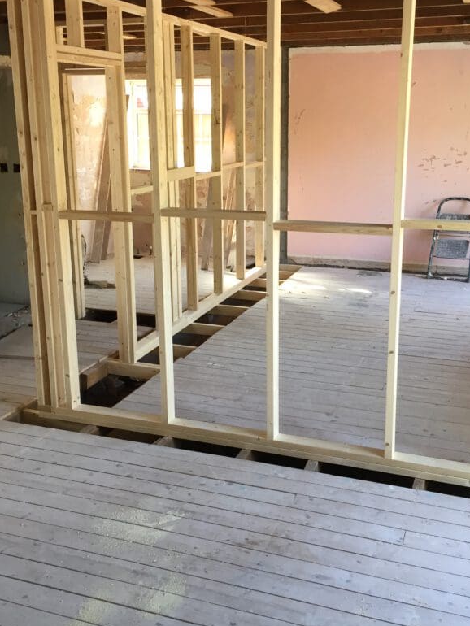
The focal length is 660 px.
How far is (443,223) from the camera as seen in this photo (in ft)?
9.93

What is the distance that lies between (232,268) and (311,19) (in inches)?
123

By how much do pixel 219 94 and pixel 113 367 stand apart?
267cm

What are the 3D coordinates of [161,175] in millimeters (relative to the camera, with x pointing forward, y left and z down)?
(3525, 398, -747)

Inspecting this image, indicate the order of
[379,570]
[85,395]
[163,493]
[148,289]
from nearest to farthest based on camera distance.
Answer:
[379,570], [163,493], [85,395], [148,289]

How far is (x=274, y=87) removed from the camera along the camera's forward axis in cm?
313

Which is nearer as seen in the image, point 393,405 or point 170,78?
point 393,405

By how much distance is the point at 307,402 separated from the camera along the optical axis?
13.8 feet

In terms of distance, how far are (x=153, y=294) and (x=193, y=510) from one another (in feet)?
13.3

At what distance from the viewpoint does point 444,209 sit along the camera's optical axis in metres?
7.72

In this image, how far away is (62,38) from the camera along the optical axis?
17.9 ft

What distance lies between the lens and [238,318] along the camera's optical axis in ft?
19.9

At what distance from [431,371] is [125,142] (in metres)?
2.71

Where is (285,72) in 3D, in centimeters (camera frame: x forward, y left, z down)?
(795, -63, -297)

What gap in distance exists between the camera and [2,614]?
242cm

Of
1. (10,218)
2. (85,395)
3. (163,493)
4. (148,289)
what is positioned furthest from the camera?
(148,289)

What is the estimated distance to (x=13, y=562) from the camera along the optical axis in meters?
2.70

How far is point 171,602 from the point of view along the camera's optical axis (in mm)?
2465

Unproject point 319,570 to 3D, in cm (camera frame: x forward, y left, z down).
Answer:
(264, -34, 101)

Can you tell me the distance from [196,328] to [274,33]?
3.21 m

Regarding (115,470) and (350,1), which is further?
(350,1)

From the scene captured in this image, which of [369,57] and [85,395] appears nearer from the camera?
[85,395]

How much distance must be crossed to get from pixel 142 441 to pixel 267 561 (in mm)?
1538
